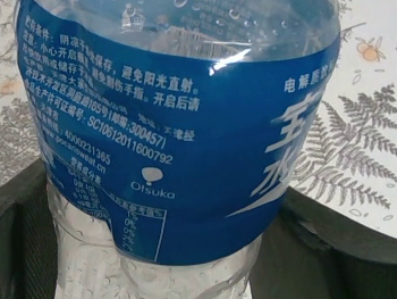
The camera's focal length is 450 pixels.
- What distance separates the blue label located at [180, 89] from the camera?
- 0.064 m
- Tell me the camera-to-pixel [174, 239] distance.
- 0.085 m
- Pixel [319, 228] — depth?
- 0.089 m
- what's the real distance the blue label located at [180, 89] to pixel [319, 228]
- 0.042 m
